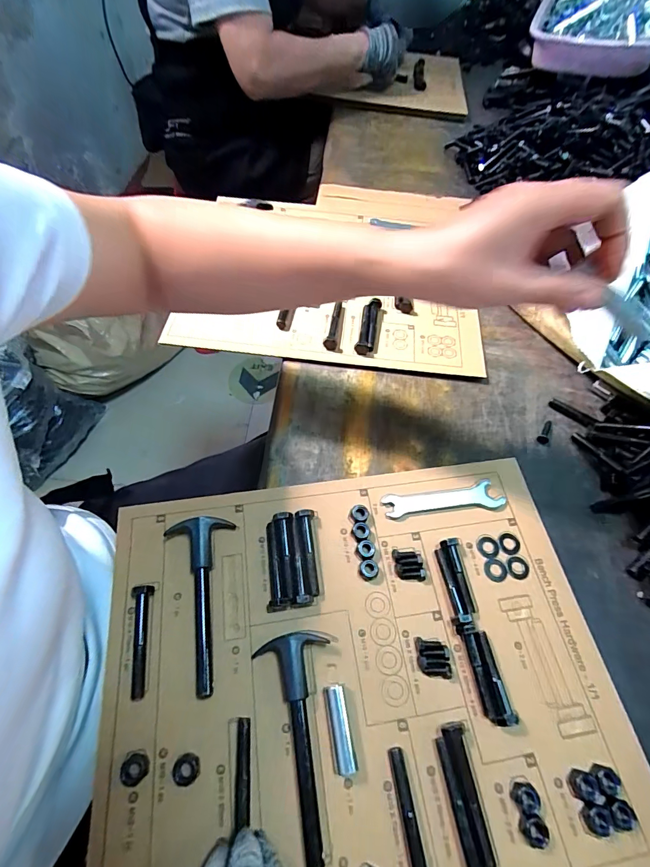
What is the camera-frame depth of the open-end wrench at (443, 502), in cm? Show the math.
Edges: (384, 508), (504, 496)
Physical span across the line of sight ≈ 11.5 cm
Apparent span = sqrt((504 - 384)^2 + (508 - 496)^2) = 121 px
Focal length ≈ 390 px
Depth = focal length * physical span / apparent span = 390 * 11.5 / 121 = 37.1 cm
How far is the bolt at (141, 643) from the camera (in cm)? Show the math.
Edges: (143, 585), (142, 699)
Physical span across the line of sight ≈ 8.6 cm
Apparent span = sqrt((143 - 142)^2 + (699 - 585)^2) = 114 px
Depth = focal length * physical span / apparent span = 390 * 8.6 / 114 = 29.4 cm
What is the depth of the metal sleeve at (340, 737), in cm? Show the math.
Edges: (334, 685), (347, 779)
Physical span across the line of sight ≈ 6.7 cm
Apparent span = sqrt((347 - 334)^2 + (779 - 685)^2) = 95 px
Depth = focal length * physical span / apparent span = 390 * 6.7 / 95 = 27.5 cm
